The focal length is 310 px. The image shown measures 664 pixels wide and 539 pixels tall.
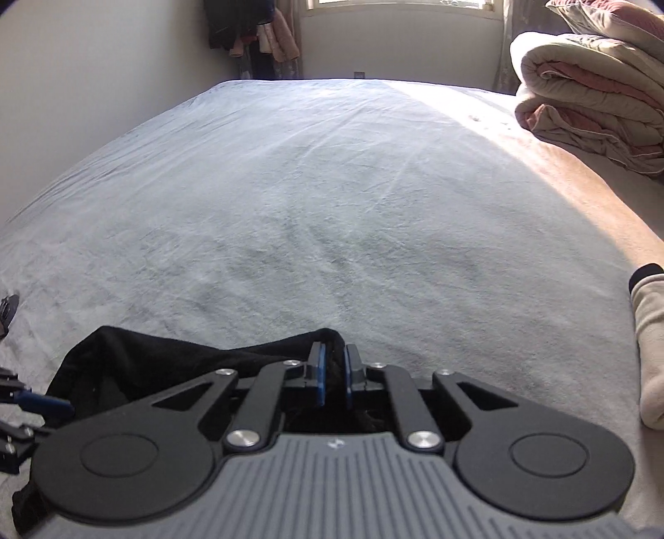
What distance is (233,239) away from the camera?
321 millimetres

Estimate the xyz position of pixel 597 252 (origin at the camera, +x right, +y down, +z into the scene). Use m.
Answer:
(0.305, -0.029, 0.262)

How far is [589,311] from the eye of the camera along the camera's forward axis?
0.211 m

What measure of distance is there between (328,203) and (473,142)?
33.2 cm

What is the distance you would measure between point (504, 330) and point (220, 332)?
0.227m

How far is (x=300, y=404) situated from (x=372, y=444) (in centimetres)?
3.9

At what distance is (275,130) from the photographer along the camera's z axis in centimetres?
58.6

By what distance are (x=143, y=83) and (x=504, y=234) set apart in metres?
1.650

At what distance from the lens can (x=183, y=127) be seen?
73.1 cm

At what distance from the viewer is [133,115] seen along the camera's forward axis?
3.650 feet

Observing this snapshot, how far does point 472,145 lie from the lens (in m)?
0.472

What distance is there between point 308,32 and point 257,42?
0.553m

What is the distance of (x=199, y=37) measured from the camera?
1.187 m

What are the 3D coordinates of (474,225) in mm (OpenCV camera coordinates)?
(151, -56, 307)

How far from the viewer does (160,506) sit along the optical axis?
0.114 feet

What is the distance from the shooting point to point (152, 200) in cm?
41.6

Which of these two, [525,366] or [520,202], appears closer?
[525,366]

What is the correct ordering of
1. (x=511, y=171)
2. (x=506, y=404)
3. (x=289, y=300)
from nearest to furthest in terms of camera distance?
1. (x=506, y=404)
2. (x=289, y=300)
3. (x=511, y=171)

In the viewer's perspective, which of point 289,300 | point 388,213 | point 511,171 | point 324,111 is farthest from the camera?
point 324,111

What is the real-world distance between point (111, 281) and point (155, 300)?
0.091 meters

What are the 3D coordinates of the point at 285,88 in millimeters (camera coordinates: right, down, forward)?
(-183, -684, 959)

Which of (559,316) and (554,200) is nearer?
(559,316)
